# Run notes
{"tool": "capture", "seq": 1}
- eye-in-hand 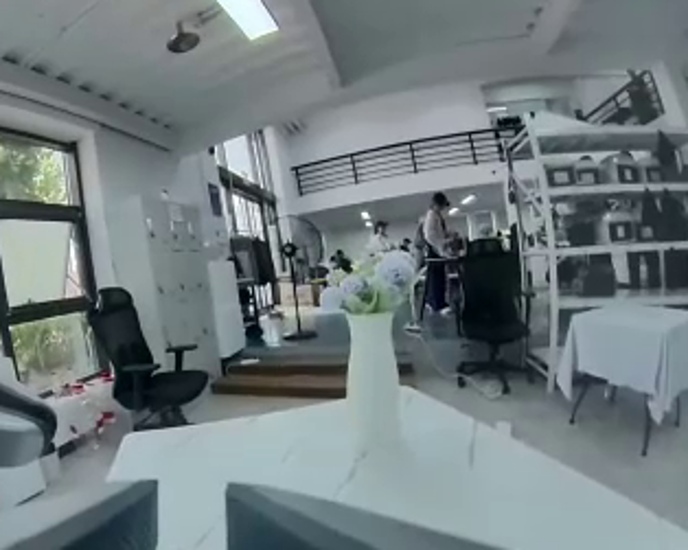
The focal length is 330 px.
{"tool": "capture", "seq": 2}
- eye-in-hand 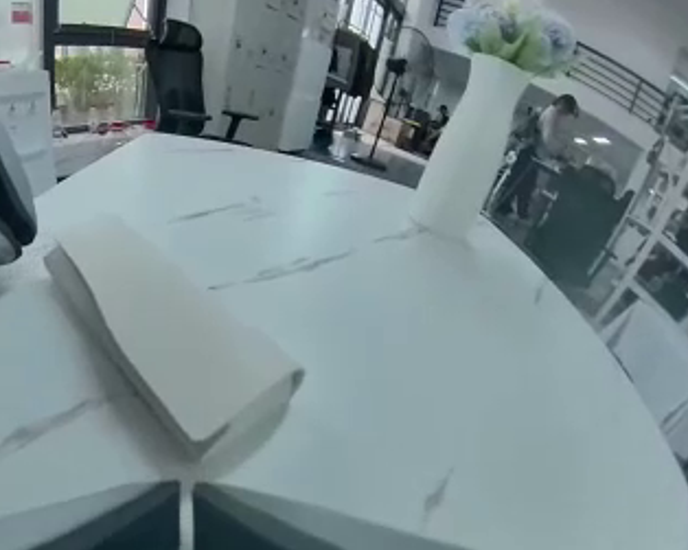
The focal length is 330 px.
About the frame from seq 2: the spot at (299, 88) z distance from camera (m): 2.9
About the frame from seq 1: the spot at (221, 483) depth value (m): 0.4
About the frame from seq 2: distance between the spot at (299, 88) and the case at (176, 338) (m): 3.3
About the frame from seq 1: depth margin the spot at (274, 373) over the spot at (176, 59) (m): 0.8
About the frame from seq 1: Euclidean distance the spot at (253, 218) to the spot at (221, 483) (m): 4.6
